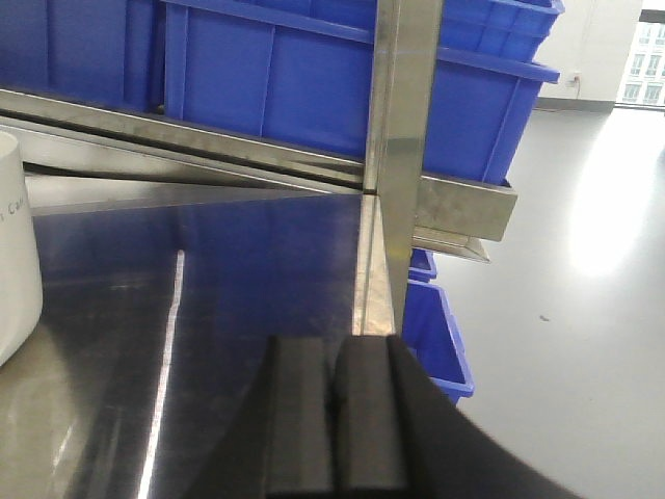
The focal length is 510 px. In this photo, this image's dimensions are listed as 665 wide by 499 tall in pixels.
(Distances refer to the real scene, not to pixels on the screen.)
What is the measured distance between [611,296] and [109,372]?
7.549 ft

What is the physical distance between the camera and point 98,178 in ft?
1.965

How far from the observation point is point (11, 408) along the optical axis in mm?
269

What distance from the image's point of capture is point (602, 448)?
1.408 meters

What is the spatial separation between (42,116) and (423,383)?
2.110 feet

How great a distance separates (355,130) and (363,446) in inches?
21.71

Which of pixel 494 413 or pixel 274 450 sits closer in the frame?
pixel 274 450

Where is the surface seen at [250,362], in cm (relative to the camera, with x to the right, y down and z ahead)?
(-5.0, 8.0, 31.6)

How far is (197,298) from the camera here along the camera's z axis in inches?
14.71

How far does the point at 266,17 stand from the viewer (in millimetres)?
565

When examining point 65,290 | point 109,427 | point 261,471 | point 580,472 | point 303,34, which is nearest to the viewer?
point 261,471

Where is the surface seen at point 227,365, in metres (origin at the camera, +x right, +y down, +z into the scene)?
(-0.064, 0.081, 0.313)

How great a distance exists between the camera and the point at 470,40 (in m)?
0.590

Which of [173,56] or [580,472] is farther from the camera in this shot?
[580,472]

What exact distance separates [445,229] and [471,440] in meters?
0.615

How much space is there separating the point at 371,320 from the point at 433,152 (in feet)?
1.096

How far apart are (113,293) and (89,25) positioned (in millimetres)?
394

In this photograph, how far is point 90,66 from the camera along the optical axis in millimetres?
629

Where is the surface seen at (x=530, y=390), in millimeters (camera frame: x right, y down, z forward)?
(613, 489, 1603)

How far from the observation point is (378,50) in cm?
53.1

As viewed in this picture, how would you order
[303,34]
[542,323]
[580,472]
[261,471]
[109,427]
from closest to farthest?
[261,471], [109,427], [303,34], [580,472], [542,323]

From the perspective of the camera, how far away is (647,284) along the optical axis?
91.38 inches

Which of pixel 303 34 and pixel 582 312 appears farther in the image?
pixel 582 312
